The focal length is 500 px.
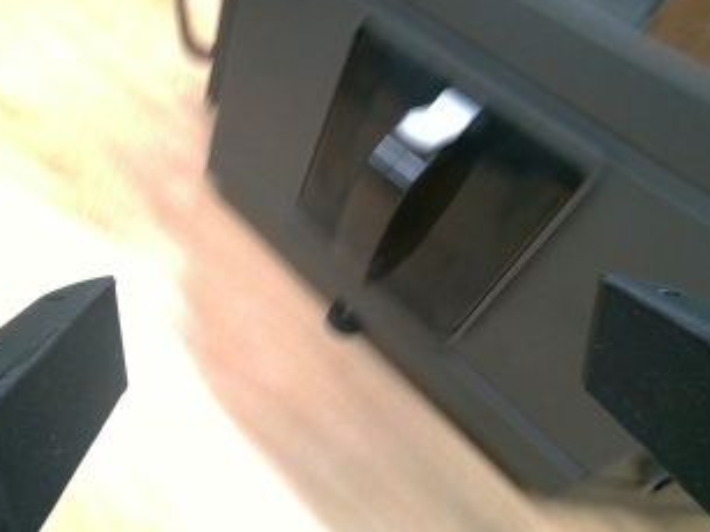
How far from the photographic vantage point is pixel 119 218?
19.6 centimetres

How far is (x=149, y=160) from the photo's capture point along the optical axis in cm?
22.4

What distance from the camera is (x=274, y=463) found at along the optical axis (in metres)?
0.159

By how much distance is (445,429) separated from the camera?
19.4 centimetres
